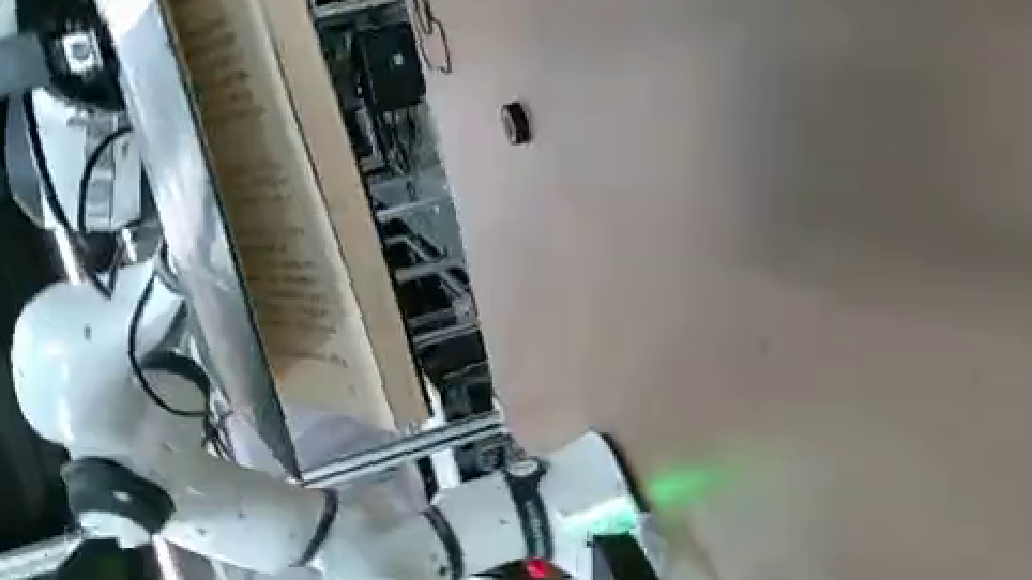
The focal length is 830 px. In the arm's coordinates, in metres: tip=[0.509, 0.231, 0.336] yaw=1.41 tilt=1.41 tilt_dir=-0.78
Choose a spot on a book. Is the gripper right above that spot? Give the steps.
Book: pixel (247, 163)
Where the gripper would land: right of the picture
Gap right in the picture ≈ -0.152 m
Gap up in the picture ≈ -0.079 m
Picture right, in the arm's axes = (cos(yaw), sin(yaw)) = (cos(1.41), sin(1.41)) = (0.160, 0.987)
Picture up, in the arm's axes = (-sin(yaw), cos(yaw)) = (-0.987, 0.160)
Move = gap right × picture right + gap up × picture up = -0.152 × (0.160, 0.987) + (-0.079) × (-0.987, 0.160) = (0.054, -0.163) m
New position = tip + move = (0.509, 0.231) + (0.054, -0.163) = (0.563, 0.068) m
Distance to move = √(0.054² + (-0.163)²) = 0.172 m
Lined up (within 0.02 m)? 0.172 ≥ 0.02, so no
